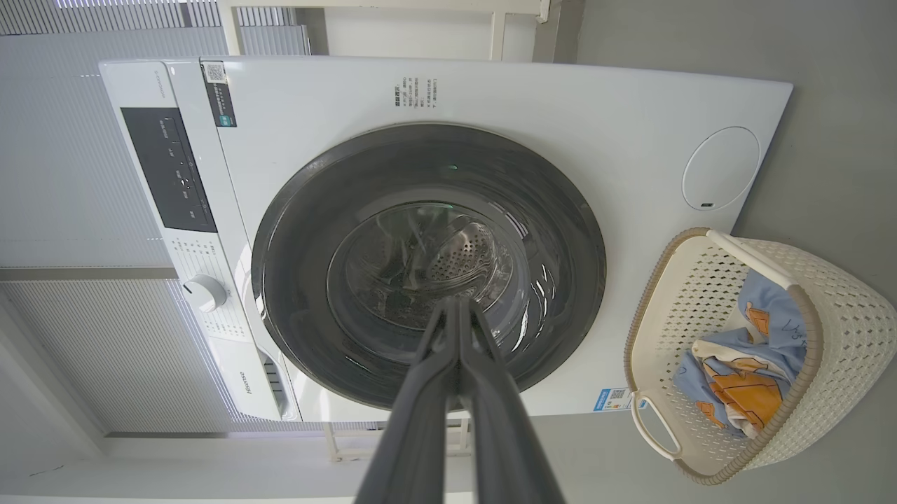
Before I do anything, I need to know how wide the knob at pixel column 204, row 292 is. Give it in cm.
Around 5.3 centimetres, I'd say.
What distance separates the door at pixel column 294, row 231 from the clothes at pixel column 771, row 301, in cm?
About 56.1 centimetres, straight-line.
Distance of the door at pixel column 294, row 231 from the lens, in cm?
I'd say 41.0 centimetres.
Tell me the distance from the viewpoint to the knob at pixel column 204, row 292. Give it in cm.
Looks like 47.0 centimetres.
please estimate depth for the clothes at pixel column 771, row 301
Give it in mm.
About 393 millimetres.
